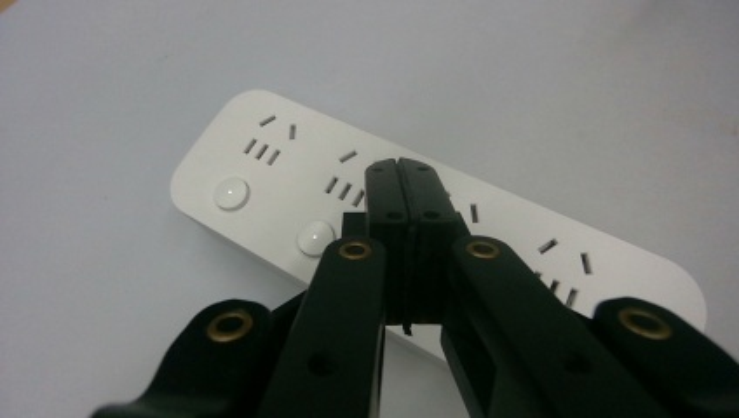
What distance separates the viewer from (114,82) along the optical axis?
0.231 metres

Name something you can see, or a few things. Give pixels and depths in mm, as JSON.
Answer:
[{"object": "round button", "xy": [316, 237], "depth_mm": 147}, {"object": "white power strip", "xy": [264, 185], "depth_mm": 159}]

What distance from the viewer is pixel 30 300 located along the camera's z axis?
0.600 ft

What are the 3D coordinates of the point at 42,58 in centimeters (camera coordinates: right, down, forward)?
(-21.4, -9.9, 24.6)

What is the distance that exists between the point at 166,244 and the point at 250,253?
0.193ft

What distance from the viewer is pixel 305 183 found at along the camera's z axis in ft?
0.515

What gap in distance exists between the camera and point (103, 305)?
0.584 feet

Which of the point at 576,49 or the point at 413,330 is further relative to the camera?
the point at 576,49

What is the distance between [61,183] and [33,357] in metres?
0.091

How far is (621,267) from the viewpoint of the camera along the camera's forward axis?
0.131m

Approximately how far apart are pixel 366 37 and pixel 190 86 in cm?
10.8

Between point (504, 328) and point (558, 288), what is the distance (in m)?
0.090

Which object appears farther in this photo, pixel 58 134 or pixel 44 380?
pixel 58 134

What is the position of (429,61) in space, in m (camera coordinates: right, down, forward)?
(0.033, -0.082, 0.211)

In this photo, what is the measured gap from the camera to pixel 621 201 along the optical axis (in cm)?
17.0

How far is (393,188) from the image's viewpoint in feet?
0.311

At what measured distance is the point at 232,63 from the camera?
226 millimetres
